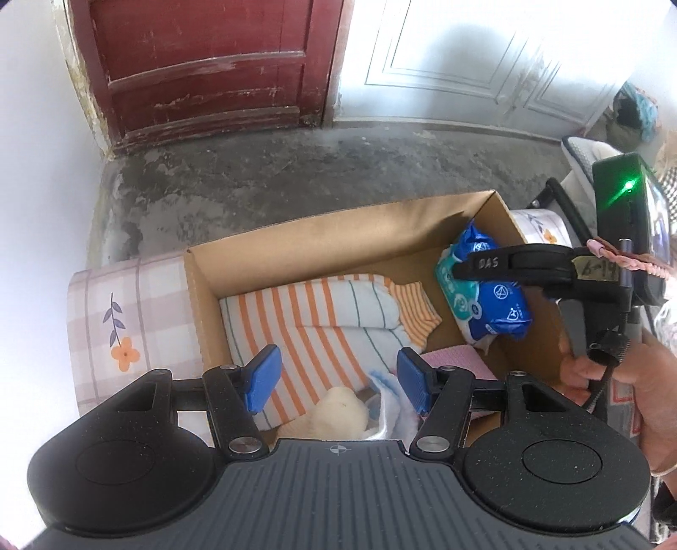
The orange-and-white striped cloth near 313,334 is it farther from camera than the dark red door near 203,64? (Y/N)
N.

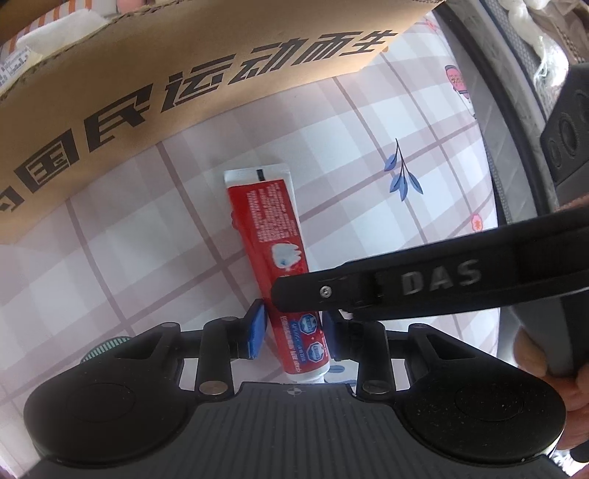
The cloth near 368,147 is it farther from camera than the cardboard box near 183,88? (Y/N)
Y.

